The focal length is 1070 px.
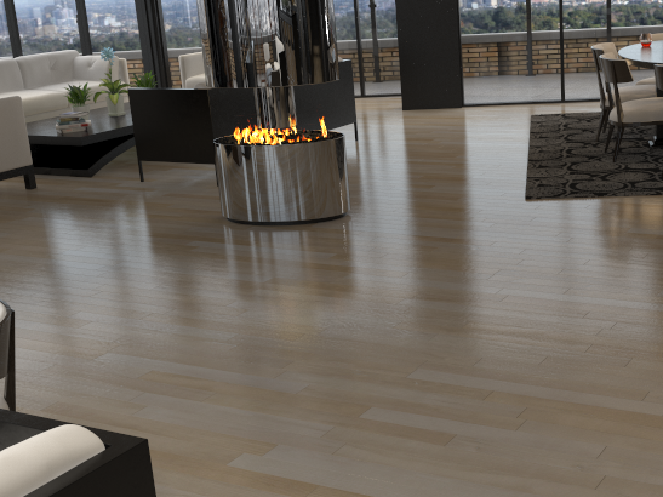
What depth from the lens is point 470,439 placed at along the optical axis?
3702mm

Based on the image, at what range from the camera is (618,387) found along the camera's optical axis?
13.2 ft

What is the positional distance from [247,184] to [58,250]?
1.24 metres

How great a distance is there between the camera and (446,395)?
4093mm

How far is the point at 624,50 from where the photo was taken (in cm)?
875

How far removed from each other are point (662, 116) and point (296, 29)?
9.71 ft

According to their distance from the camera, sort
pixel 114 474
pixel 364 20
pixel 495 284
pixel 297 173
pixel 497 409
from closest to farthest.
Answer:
pixel 114 474 → pixel 497 409 → pixel 495 284 → pixel 297 173 → pixel 364 20

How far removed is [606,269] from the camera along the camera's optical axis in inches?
216

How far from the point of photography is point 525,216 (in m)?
6.73

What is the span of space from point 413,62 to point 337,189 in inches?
195

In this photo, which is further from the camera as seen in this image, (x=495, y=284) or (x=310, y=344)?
(x=495, y=284)

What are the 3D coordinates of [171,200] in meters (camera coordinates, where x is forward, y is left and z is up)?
(8.06, 1.17, 0.35)

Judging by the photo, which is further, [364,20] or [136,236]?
[364,20]

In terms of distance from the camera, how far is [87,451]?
6.90 ft

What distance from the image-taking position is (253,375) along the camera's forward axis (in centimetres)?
450

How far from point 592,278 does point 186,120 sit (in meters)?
4.09

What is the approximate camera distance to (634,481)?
10.8ft

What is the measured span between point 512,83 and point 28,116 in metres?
4.97

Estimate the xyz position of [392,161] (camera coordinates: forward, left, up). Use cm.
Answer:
(889, -51, 72)

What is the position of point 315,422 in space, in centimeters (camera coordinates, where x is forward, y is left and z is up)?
(397, 6, -64)

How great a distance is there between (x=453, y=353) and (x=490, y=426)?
2.48 ft

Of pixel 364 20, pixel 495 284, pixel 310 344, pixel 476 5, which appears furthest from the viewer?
pixel 364 20

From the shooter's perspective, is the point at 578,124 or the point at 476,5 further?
the point at 476,5
